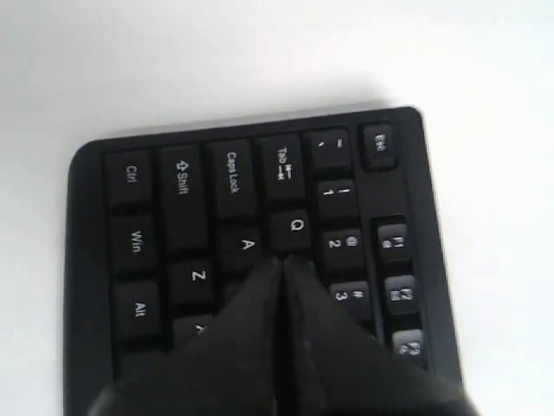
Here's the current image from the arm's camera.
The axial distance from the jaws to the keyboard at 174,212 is 4.4 centimeters.
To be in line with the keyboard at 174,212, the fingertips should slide 3.9 centimeters left.
